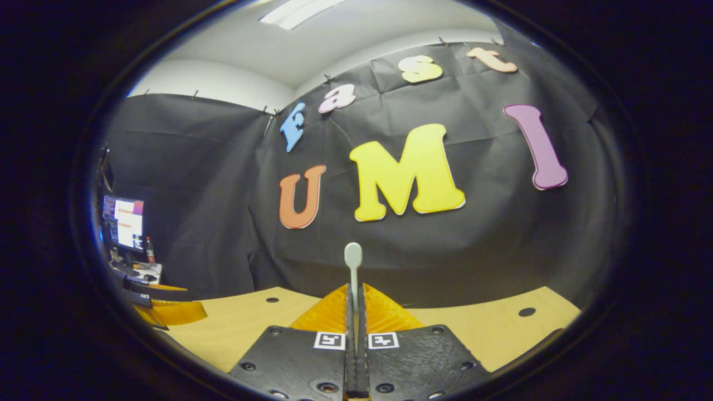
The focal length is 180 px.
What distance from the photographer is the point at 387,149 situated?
1.842ft

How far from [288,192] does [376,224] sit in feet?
1.758

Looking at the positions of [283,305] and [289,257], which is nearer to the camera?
[283,305]

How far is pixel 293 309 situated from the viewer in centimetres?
48.3

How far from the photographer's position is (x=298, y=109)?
1.022m

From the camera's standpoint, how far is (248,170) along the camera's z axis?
3.861 ft

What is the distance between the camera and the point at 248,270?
99.3 centimetres

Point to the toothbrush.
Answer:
[353, 262]

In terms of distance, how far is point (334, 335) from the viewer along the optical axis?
0.062m

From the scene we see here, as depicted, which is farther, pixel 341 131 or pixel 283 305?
pixel 341 131

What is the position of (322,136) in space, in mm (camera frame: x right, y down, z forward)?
(-175, -385, 803)

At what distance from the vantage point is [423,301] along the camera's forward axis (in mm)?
407

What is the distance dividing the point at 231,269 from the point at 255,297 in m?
0.553

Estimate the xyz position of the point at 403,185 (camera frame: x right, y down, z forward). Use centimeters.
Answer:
(13.1, -6.8, 50.2)

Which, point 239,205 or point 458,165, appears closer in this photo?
point 458,165

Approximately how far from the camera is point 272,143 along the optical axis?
1.120 m

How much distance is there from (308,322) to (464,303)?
47.7 cm

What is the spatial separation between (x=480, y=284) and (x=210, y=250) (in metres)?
1.366
